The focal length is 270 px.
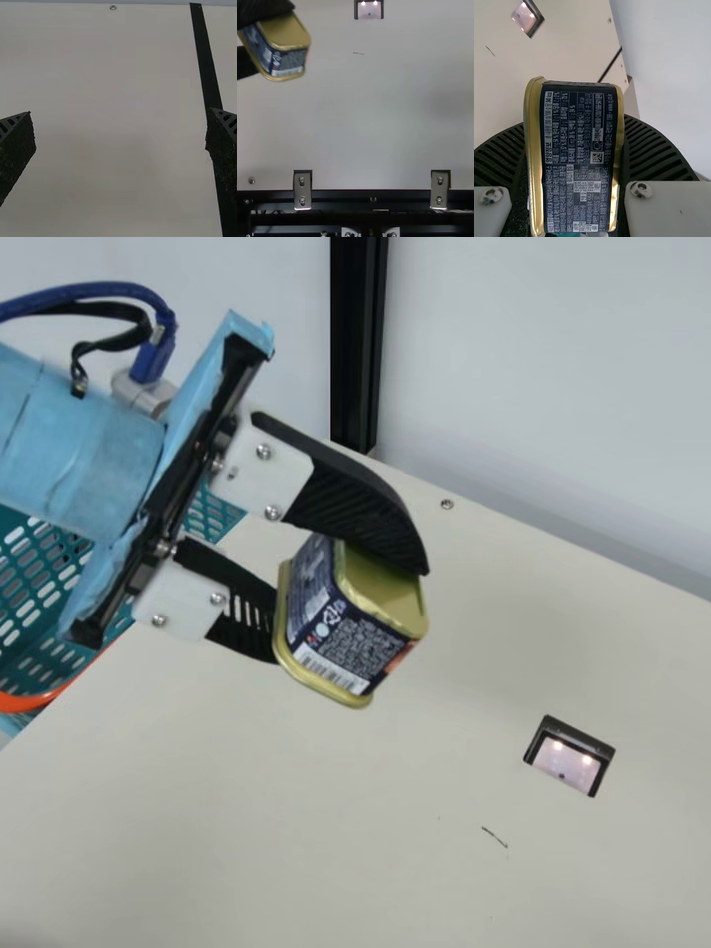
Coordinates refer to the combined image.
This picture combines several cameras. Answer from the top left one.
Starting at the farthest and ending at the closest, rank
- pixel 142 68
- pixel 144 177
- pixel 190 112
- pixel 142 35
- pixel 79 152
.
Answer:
pixel 142 35, pixel 142 68, pixel 190 112, pixel 79 152, pixel 144 177

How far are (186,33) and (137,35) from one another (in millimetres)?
89

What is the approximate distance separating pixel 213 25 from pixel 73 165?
1.210 ft

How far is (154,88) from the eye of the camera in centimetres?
39.5

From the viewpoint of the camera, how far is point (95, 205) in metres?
0.289

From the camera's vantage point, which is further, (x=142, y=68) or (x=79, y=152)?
(x=142, y=68)

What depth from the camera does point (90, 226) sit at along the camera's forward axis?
0.902 ft

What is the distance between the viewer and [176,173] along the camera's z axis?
307mm

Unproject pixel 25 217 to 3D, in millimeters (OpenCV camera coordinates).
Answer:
(-98, 104, 284)

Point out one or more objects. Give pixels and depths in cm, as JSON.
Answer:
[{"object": "black strip", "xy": [207, 68], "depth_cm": 41.9}]

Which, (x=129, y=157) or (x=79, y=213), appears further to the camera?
(x=129, y=157)

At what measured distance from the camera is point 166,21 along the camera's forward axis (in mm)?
504

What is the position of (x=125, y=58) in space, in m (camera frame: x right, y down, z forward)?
(0.011, -0.100, 0.441)

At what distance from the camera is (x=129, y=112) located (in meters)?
0.369

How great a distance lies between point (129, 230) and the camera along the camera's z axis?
0.270 metres

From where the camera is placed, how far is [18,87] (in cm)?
40.9

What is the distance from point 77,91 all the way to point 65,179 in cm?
14.2

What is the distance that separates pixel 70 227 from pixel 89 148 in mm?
96
